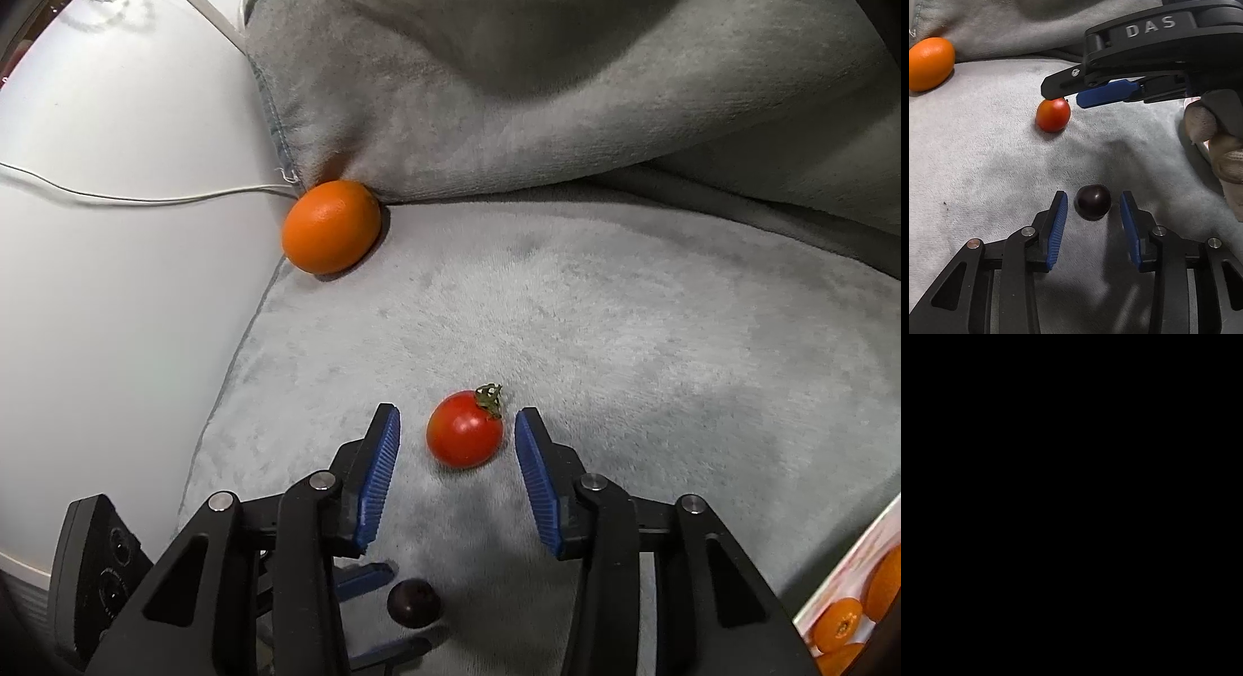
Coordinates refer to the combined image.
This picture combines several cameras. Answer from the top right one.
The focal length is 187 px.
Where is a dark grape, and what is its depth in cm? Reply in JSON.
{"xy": [1093, 202], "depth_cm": 12.0}
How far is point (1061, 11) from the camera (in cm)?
21.1
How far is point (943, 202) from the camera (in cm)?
9.2
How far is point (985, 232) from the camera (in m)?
0.094
